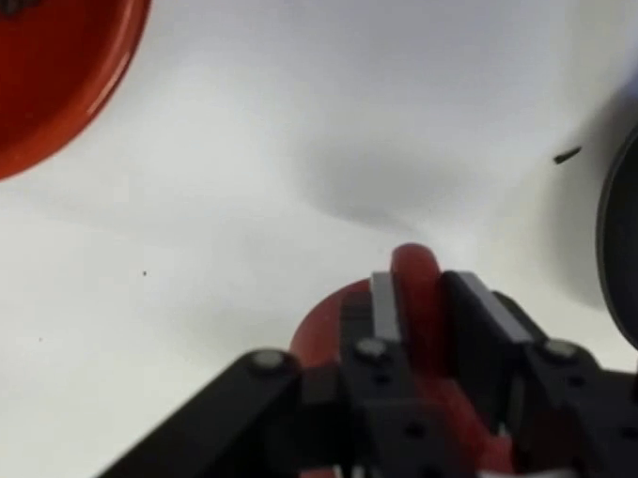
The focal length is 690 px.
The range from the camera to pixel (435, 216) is 10.7 inches.
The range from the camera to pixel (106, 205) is 10.5 inches.
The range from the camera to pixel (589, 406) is 4.2 inches.
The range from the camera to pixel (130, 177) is 10.1 inches.
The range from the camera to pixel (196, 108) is 9.3 inches.
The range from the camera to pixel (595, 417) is 4.1 inches.
